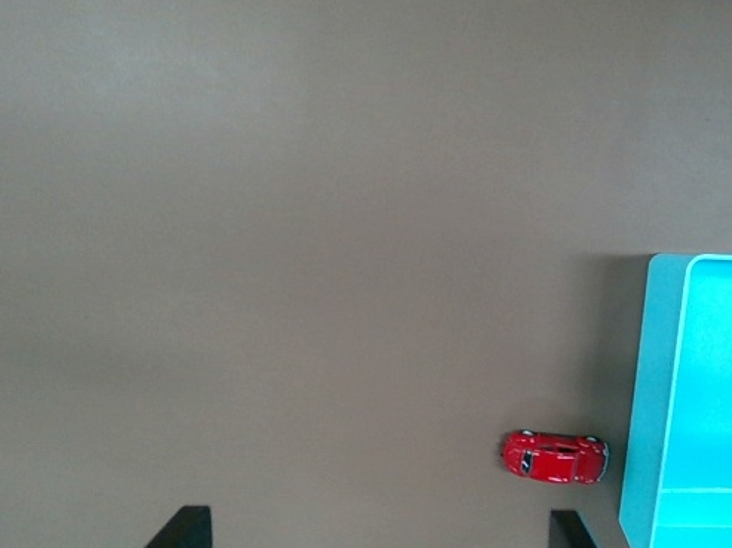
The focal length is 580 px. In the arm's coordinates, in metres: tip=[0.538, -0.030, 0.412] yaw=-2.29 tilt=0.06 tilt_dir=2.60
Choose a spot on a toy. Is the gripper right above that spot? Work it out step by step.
Toy: at (536, 456)
Where the gripper would land: (403, 297)
Error right in the image ≈ 0.130 m
Error up in the image ≈ -0.161 m
Image right, in the arm's axes = (cos(yaw), sin(yaw)) = (cos(-2.29), sin(-2.29)) = (-0.659, -0.752)
Image up, in the arm's axes = (-sin(yaw), cos(yaw)) = (0.752, -0.659)
Move = error right · image right + error up · image up = 0.130 · (-0.659, -0.752) + (-0.161) · (0.752, -0.659) = (-0.207, 0.008) m
Target = tip + move = (0.538, -0.030) + (-0.207, 0.008) = (0.331, -0.022) m
Length of the move = √((-0.207)² + 0.008²) = 0.207 m
Lined up (within 0.02 m)? 0.207 ≥ 0.02, so no
